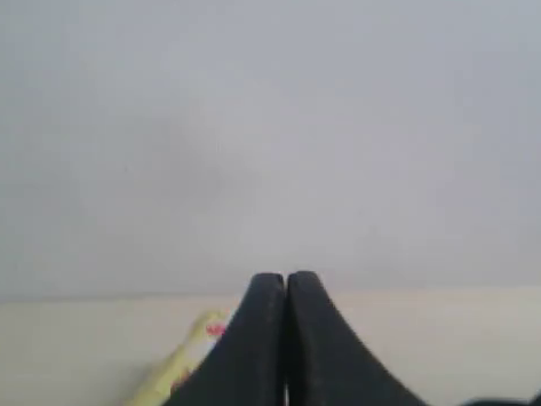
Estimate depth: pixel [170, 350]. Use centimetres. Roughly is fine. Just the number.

62

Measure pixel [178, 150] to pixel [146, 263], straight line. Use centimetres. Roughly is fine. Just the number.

15

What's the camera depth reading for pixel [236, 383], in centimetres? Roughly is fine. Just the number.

8

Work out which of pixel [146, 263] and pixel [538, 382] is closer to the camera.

pixel [538, 382]

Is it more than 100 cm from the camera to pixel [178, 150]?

No

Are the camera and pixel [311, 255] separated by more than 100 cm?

No

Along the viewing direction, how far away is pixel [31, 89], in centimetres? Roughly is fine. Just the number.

65

